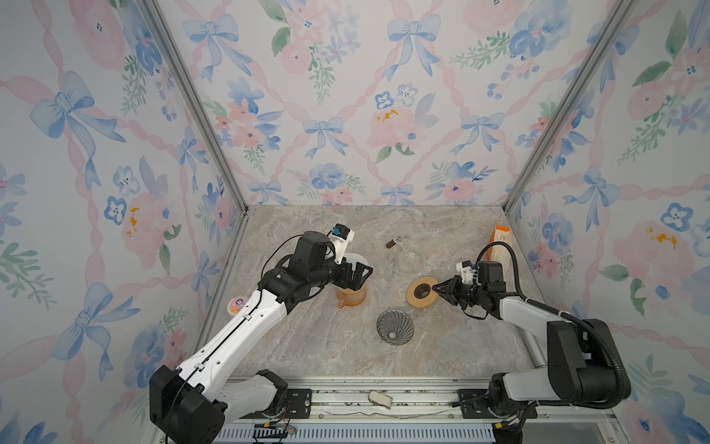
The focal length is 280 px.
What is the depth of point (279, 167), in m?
1.106
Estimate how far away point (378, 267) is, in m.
1.040
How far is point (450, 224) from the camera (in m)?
1.179
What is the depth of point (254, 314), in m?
0.478
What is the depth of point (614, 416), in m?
0.743
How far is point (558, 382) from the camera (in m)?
0.461
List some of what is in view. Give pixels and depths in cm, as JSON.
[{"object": "grey ribbed glass dripper", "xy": [395, 326], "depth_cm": 85.8}, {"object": "white small block on rail", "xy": [378, 398], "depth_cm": 74.1}, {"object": "clear glass carafe wooden handle", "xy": [392, 242], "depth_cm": 101.1}]
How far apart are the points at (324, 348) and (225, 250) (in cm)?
60.4
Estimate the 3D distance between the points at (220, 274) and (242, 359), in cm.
74.5
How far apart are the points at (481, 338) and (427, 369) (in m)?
0.204
